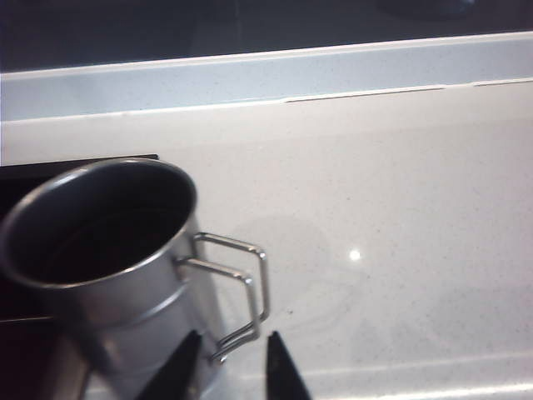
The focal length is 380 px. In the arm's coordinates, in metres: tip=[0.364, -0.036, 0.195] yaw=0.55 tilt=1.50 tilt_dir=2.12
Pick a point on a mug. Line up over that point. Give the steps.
Mug: at (117, 251)
Spot straight below the gripper: below the image
Error right in the image: about -0.074 m
Error up in the image: about 0.085 m
Image right, in the arm's axes = (cos(yaw), sin(yaw)) = (cos(0.55), sin(0.55)) = (0.853, 0.523)
Image up, in the arm's axes = (-sin(yaw), cos(yaw)) = (-0.523, 0.853)
Move = error right * image right + error up * image up = -0.074 * (0.853, 0.523) + 0.085 * (-0.523, 0.853) = (-0.108, 0.034) m
Target = tip + move = (0.364, -0.036) + (-0.108, 0.034) = (0.256, -0.002) m
Length of the move = sqrt((-0.108)^2 + 0.034^2) = 0.113 m
Already lined up (within 0.02 m)? 0.113 >= 0.02, so no
